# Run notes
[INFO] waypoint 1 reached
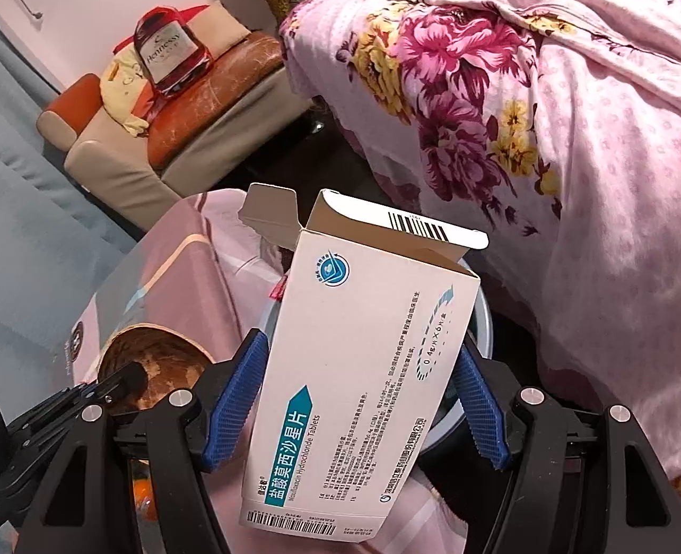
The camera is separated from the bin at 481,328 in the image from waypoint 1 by 24.0 cm.
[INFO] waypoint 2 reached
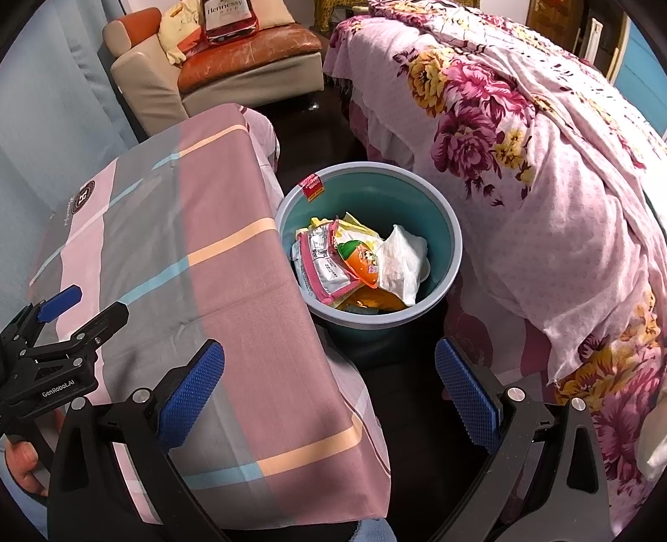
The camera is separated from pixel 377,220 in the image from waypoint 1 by 9.4 cm.
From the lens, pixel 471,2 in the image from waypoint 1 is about 21.3 cm away.
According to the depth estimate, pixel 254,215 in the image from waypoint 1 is 11.0 cm from the camera.
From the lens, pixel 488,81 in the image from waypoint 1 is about 19.3 cm away.
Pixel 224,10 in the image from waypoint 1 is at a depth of 108.0 cm.
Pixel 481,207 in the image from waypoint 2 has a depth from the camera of 30.7 cm.
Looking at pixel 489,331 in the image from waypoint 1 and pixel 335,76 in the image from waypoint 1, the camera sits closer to pixel 489,331 in the image from waypoint 1.
